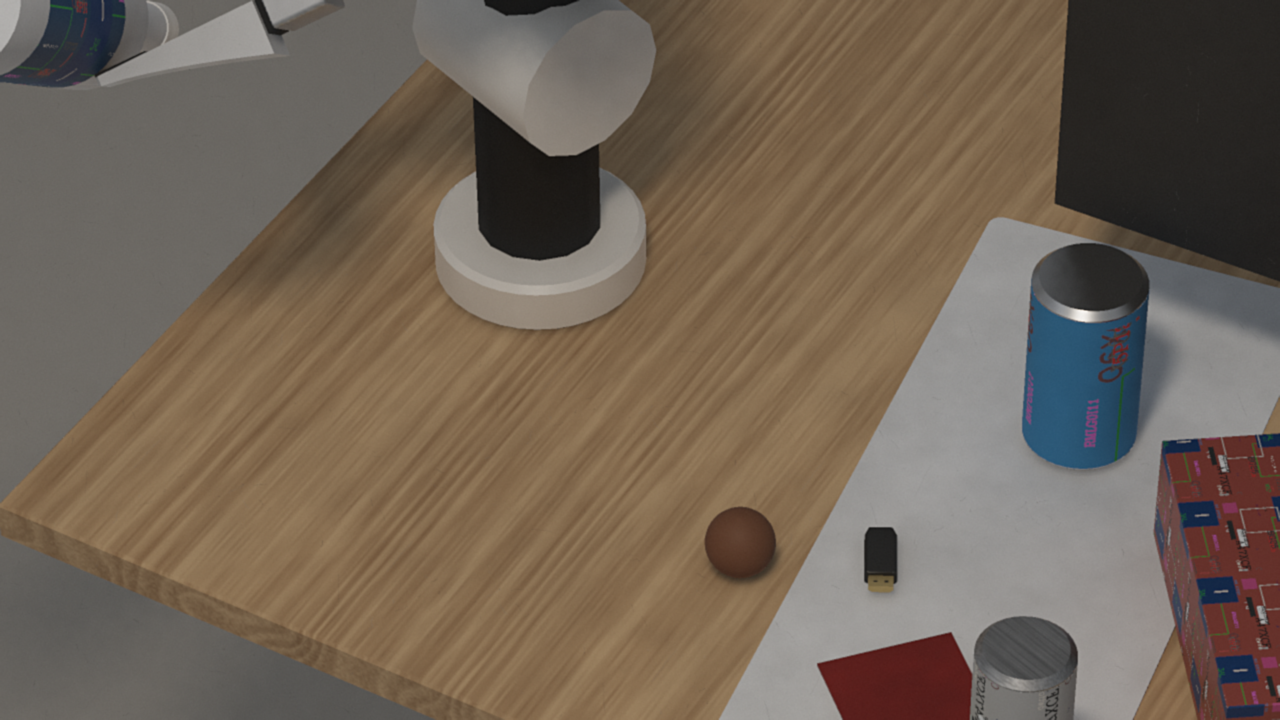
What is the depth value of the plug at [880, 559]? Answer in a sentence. The photo places the plug at [880, 559] at a depth of 2.56 meters.
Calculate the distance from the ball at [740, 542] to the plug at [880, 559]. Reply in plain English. Straight-line distance, the ball at [740, 542] to the plug at [880, 559]: 0.08 meters.
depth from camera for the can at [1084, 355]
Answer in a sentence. The distance between the lens and the can at [1084, 355] is 2.56 meters.
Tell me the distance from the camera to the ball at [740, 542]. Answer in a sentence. The ball at [740, 542] is at a depth of 2.54 meters.
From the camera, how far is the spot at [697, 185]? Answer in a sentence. The distance between the lens and the spot at [697, 185] is 2.82 meters.
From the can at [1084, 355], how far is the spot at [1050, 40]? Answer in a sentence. A straight line from the can at [1084, 355] to the spot at [1050, 40] would be 0.41 meters long.
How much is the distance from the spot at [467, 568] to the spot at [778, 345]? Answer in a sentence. Taking depth into account, the spot at [467, 568] and the spot at [778, 345] are 0.26 meters apart.
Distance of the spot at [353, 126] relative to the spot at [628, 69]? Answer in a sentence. The straight-line distance between the spot at [628, 69] and the spot at [353, 126] is 1.48 meters.
